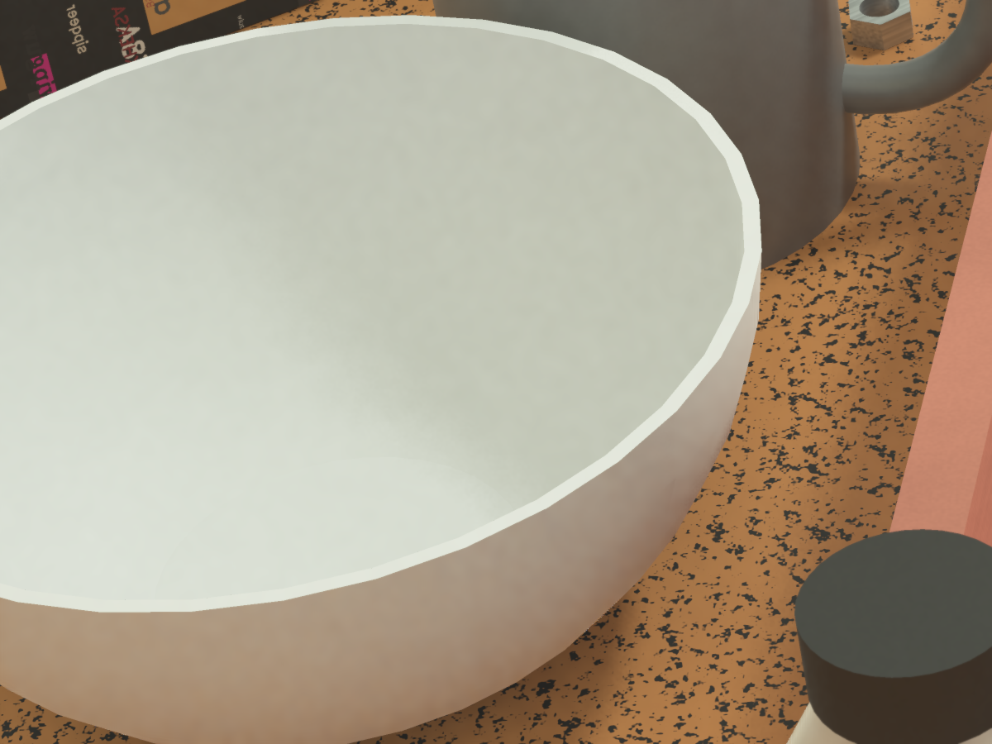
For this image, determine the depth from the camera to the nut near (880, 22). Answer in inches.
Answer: The estimated depth of the nut near (880, 22) from the camera is 36.1 inches.
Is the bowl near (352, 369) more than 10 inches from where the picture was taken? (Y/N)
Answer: Y
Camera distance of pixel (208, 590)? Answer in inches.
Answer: Pixel (208, 590) lies at roughly 31.7 inches from the camera.
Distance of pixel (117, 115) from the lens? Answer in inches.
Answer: From the lens, pixel (117, 115) is about 32.8 inches away.
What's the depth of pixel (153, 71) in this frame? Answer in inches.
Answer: Pixel (153, 71) sits 32.7 inches from the camera.
